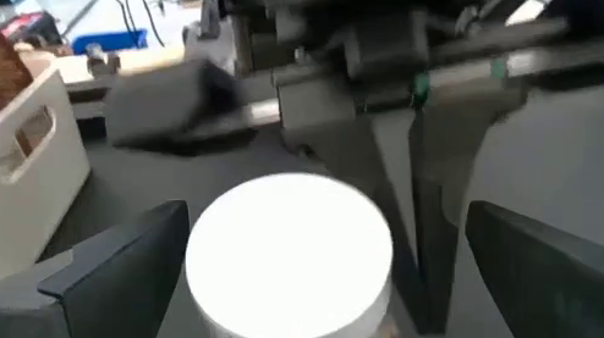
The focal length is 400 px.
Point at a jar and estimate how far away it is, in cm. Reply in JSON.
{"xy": [289, 251], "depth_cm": 8.5}
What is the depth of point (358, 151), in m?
0.120
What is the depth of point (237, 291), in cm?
7.9
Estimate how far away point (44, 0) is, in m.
3.693
